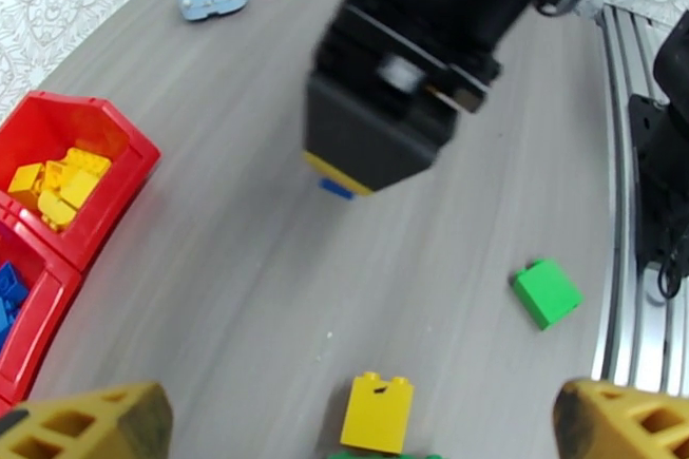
- A box must be placed so both the yellow brick at column 78, row 188 and the green brick at column 544, row 290 are to its right in the image. Which one should it sit just beside, the green brick at column 544, row 290 or the yellow brick at column 78, row 188?
- The yellow brick.
- If the yellow brick at column 78, row 188 were moved farther out on its current side of the gripper, which way would it go in the image, left or right?
- Left.
- A caption banner slides in from one edge of the photo. From which edge, bottom or top, must it come to cover the yellow brick at column 78, row 188 before the yellow lego at column 380, row 404?
- Top.
- If you stood beside the camera facing the same way as the lens, which side is the green brick at column 544, row 290 on, left or right?
- Right.
- If someone viewed this photo upside down, would the green brick at column 544, row 290 look lower than the yellow lego at column 380, row 404 to them?
- Yes.
